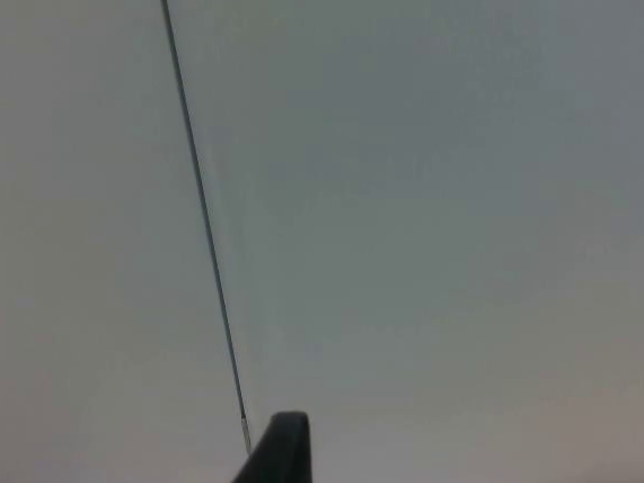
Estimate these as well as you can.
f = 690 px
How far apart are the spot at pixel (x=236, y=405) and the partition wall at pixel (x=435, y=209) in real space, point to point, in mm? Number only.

255

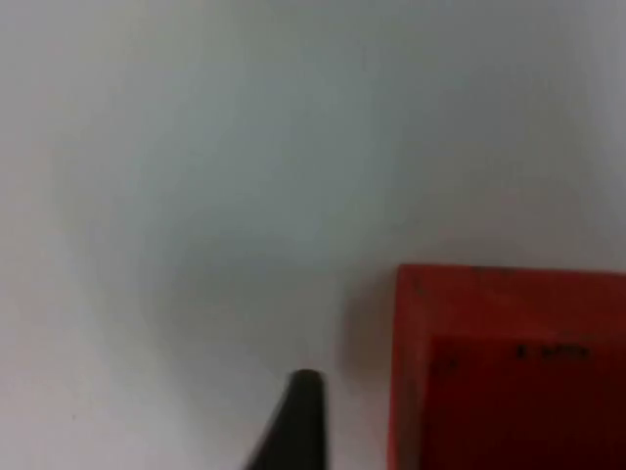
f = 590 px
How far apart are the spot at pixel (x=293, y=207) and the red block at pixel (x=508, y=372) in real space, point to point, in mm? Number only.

58

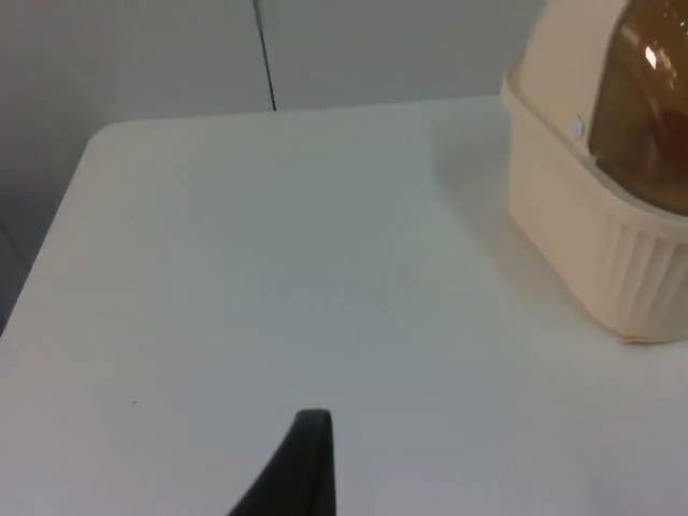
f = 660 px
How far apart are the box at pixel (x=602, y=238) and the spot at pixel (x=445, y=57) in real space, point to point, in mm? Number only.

358

